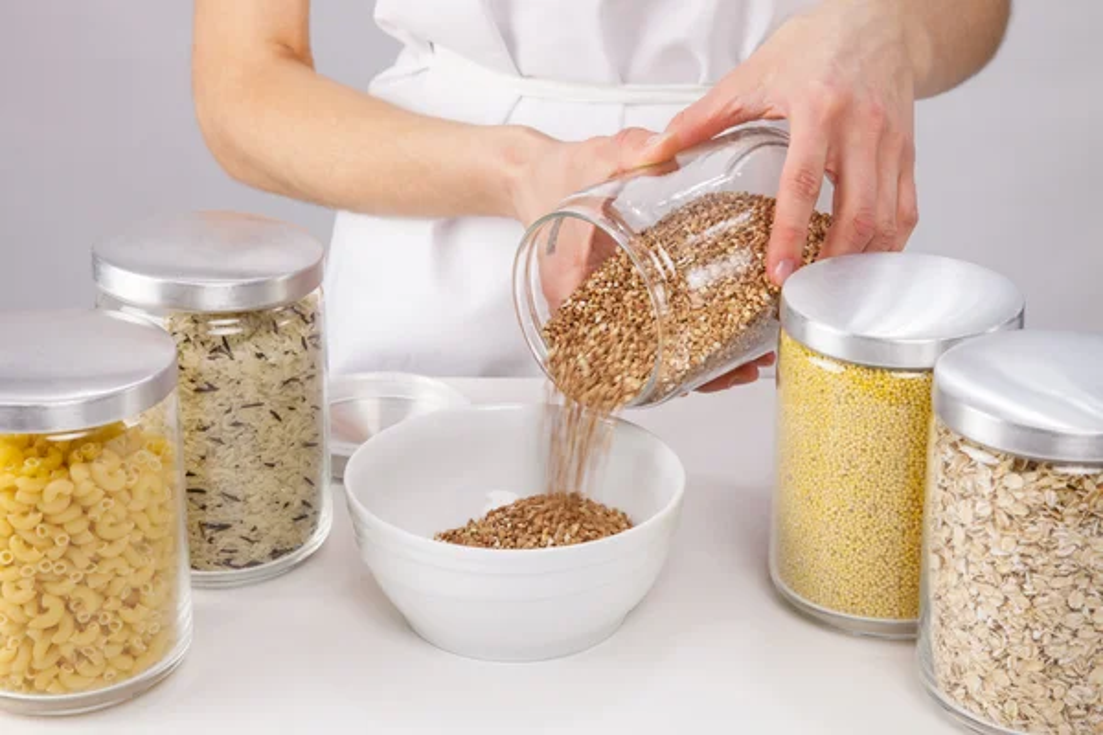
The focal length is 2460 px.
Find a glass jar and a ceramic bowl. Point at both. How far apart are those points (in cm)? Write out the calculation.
Glass jar: pixel (866, 427), depth ~ 101.1 cm
Ceramic bowl: pixel (504, 581), depth ~ 100.5 cm
Offset in the image plane ~ 16.1 cm
Depth offset = 101.1 - 100.5 = 0.6 cm
Total distance = sqrt(offset in the image plane**2 + depth offset**2) = sqrt(16.1**2 + 0.6**2) = 16.1 cm
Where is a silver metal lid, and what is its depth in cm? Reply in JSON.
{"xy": [896, 307], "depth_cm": 101.9}
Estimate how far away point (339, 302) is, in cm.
152.2
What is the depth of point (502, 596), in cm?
100.8
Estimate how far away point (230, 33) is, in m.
1.502
